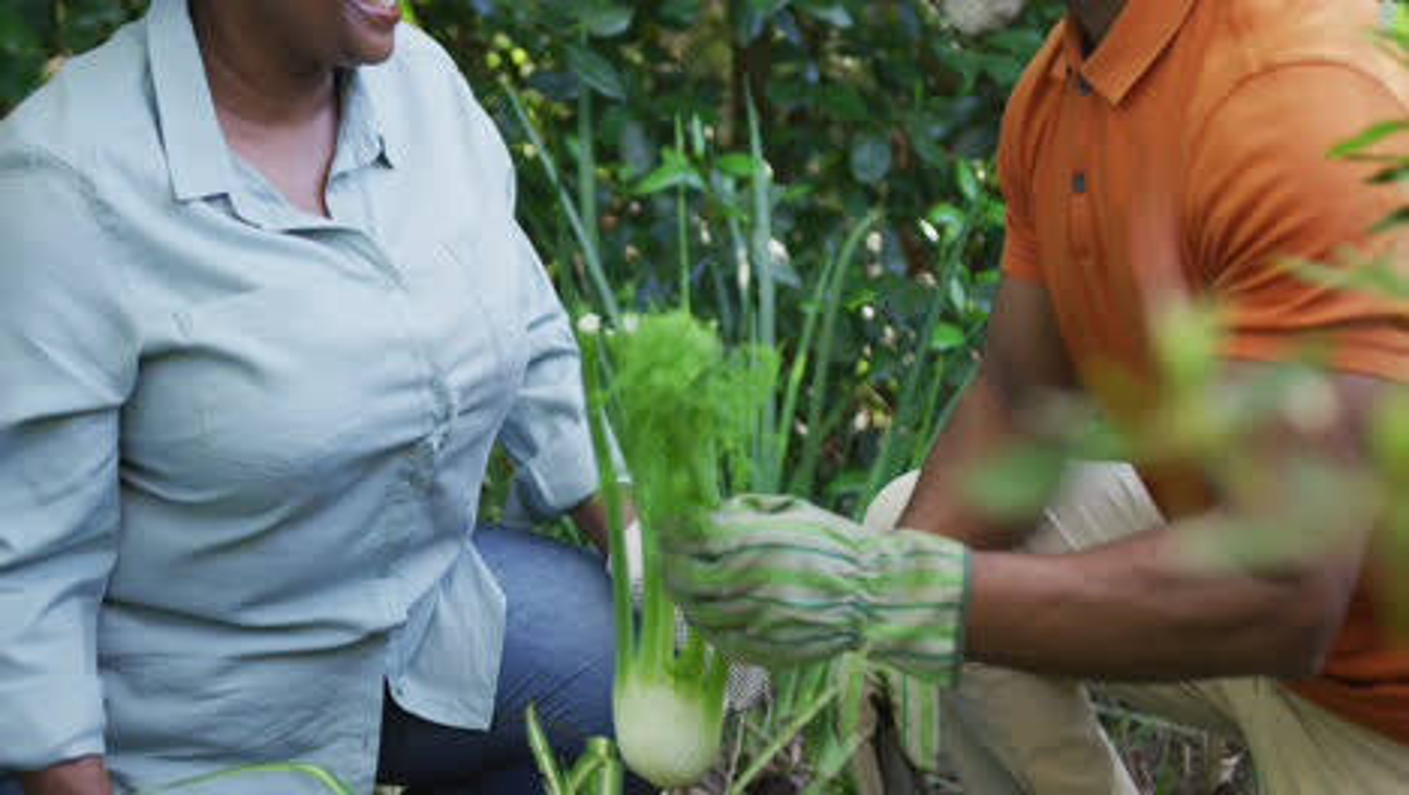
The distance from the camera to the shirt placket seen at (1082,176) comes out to 1.7 metres.
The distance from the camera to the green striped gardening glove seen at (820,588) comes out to 1.4 metres.
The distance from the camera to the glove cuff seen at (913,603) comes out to 1.4 metres.
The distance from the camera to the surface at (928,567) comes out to 1.4 metres.
